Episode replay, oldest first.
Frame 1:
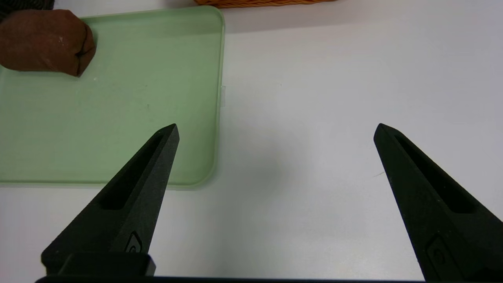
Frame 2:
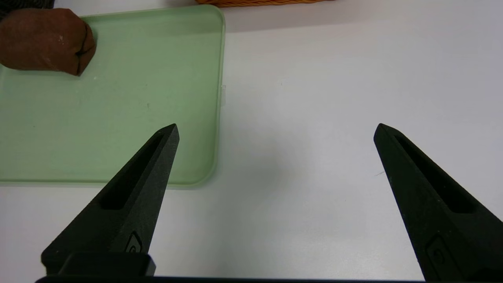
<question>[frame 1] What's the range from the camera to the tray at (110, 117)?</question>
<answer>36.3cm</answer>
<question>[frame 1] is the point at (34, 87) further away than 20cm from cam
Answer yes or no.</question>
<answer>yes</answer>
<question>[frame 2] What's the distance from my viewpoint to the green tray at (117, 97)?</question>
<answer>36.9cm</answer>
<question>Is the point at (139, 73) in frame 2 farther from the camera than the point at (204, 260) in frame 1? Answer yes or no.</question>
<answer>yes</answer>
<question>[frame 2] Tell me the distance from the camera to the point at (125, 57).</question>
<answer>38.6cm</answer>
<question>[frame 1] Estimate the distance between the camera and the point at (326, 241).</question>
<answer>28.2cm</answer>
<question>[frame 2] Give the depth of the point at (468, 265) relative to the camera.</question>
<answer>6.2cm</answer>
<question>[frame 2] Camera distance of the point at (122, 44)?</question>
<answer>39.4cm</answer>
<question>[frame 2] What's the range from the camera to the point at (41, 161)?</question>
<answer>36.0cm</answer>
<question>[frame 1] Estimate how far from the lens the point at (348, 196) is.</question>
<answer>29.1cm</answer>
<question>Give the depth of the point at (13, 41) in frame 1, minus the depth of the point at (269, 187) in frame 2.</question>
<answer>5.2cm</answer>
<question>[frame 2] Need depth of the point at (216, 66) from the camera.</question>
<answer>35.9cm</answer>
